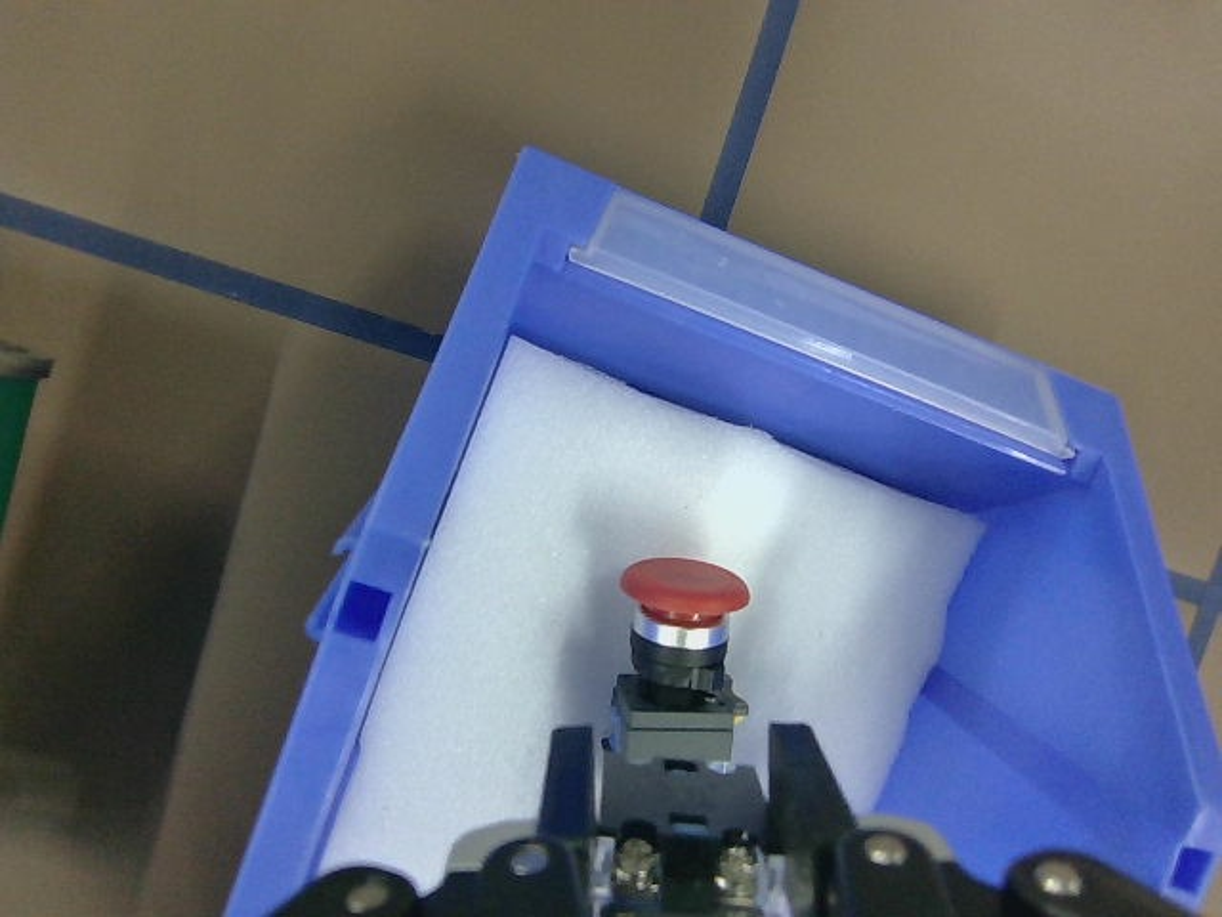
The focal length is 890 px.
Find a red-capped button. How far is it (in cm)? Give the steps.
Position in the image: (684, 593)
Endpoints: (627, 593), (749, 593)
Span in pixels = 749 − 627 = 122 px
Real span ≈ 3.6 cm
Depth = focal length × real span / span in pixels = 890 × 3.6 / 122 = 26.3 cm
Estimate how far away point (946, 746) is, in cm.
28.6
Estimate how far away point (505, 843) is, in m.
0.12
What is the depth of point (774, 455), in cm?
28.7
